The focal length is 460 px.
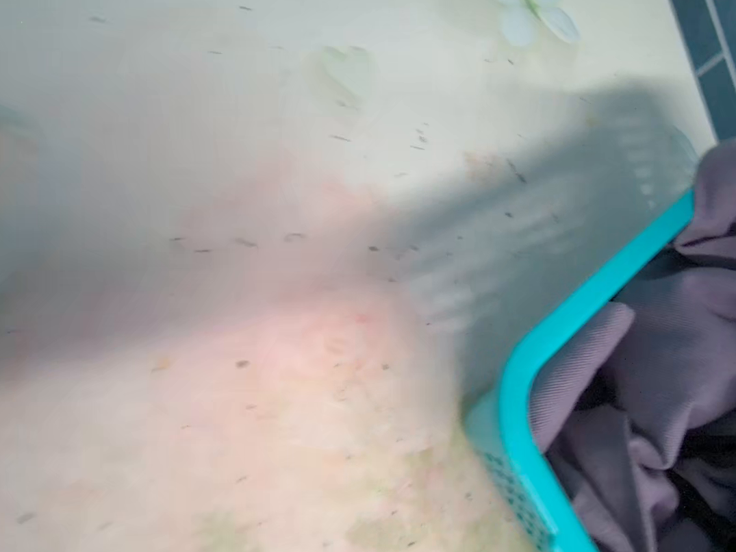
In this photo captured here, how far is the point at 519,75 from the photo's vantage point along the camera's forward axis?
1.104 feet

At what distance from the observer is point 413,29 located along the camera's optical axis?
1.032ft

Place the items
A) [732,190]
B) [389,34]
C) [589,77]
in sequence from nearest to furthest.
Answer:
[732,190] → [389,34] → [589,77]

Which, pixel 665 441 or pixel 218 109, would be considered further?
pixel 218 109

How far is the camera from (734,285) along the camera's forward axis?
21.6 centimetres

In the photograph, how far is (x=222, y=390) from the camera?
231 mm

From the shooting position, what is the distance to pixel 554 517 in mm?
162

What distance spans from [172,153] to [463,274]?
6.41 inches

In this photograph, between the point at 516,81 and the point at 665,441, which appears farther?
the point at 516,81

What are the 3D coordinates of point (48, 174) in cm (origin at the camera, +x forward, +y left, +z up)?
(23.3, 13.2, 4.0)

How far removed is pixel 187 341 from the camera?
0.23m

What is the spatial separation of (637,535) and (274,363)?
7.54 inches

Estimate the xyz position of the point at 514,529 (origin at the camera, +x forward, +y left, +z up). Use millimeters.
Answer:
(254, -87, -141)

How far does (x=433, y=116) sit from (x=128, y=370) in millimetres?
214

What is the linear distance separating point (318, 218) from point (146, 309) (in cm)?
8.9

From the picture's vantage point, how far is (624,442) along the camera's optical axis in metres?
0.21

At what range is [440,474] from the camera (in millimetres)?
250

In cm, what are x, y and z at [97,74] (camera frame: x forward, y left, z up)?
(24.9, 11.9, 8.6)

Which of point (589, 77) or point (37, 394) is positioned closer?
point (37, 394)

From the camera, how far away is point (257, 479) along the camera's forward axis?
226 mm

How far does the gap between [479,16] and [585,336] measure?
249 millimetres

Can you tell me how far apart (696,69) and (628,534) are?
0.50 m

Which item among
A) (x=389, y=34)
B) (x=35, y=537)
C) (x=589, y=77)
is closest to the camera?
(x=35, y=537)
